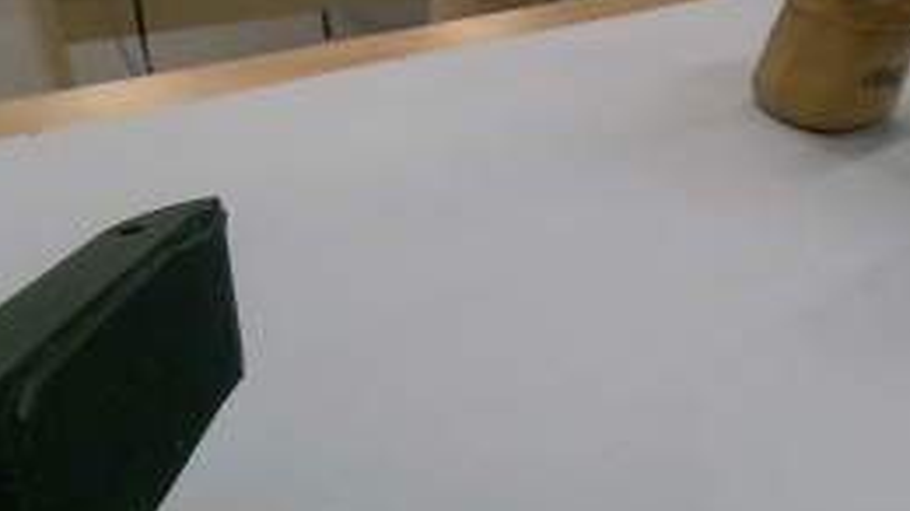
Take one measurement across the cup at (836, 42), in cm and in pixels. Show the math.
Actual size ≈ 7.4 cm
Opposite edges: (775, 22), (908, 67)
Size in pixels = sqrt((908 - 775)^2 + (67 - 22)^2) = 140 px
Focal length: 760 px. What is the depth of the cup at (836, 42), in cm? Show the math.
Distance = focal length * actual size / size in pixels = 760 * 7.4 / 140 = 40.2 cm
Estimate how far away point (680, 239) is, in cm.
31.6
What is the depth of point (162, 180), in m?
0.325
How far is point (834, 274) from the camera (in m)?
0.302
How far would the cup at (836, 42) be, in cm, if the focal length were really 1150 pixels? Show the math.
Distance = focal length * actual size / size in pixels = 1150 * 7.4 / 140 = 60.8 cm
